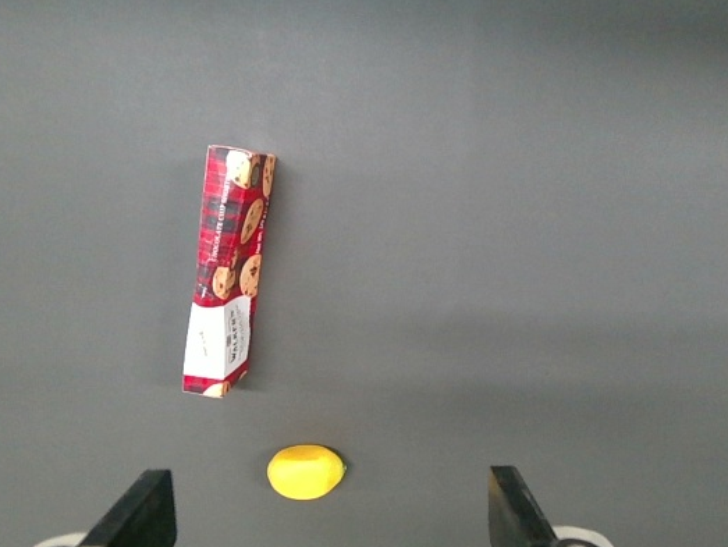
quick q: the box located at (226, 291) under 1000 millimeters from the cam?
yes
Please determine how far apart the box located at (226, 291) and the fruit located at (306, 472) are.
~213 millimeters
Find the depth of pixel (262, 260).
About 562 millimeters from the camera.
If I'm looking through this camera, how far away is the fruit located at (306, 472)?
Maybe 559 millimeters.
What's the depth of pixel (684, 478) in this frame?
Somewhere near 609 millimeters.
please estimate depth for pixel (244, 422)
Close to 590 millimeters.
What's the camera depth reading for pixel (347, 36)?
About 526 millimeters.
Depth to pixel (312, 412), please.
About 589 millimeters.
